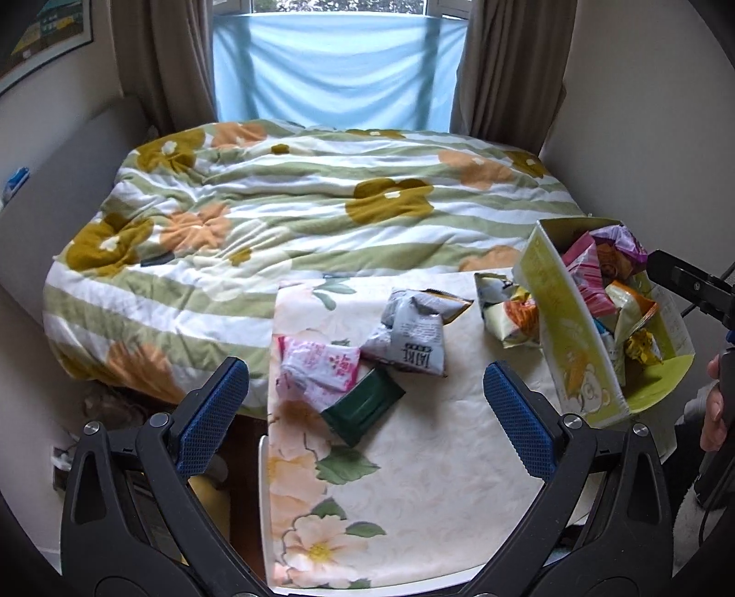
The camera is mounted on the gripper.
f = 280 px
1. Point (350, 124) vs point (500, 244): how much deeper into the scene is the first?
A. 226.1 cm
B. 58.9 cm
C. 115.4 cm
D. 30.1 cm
B
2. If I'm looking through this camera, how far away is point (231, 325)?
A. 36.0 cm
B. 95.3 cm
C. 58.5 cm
C
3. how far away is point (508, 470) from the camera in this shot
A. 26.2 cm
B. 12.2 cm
A
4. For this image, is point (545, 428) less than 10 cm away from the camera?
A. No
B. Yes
B
